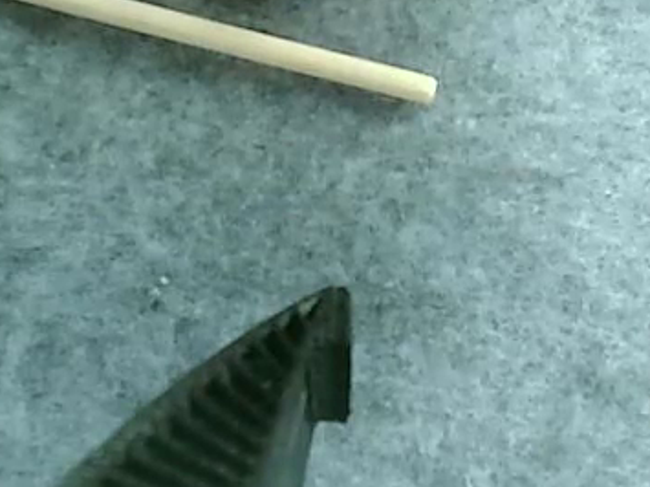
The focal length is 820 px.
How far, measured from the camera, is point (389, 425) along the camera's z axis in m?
0.156

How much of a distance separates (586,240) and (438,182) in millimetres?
32

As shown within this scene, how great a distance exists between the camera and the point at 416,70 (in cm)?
16.9

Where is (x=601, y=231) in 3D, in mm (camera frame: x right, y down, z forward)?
(56, -2, 165)

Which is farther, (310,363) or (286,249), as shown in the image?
(286,249)

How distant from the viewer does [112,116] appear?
16.3 centimetres

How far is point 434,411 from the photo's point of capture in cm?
15.6

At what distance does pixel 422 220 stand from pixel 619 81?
0.178ft

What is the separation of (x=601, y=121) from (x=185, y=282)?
9.1 centimetres

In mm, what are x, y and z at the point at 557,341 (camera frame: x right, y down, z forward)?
(45, 19, 160)

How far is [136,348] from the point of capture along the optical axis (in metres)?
0.155

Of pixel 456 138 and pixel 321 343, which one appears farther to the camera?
pixel 456 138

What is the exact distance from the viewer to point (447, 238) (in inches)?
6.40

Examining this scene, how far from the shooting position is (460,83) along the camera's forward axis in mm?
169

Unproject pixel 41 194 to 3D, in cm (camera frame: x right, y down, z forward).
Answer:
(-5.2, -0.9, 16.0)

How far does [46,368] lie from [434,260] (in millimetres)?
72

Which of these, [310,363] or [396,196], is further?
[396,196]

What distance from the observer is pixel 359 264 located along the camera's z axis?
0.527 feet

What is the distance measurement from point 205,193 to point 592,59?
0.283 feet

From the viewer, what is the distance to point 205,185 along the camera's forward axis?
6.37 inches
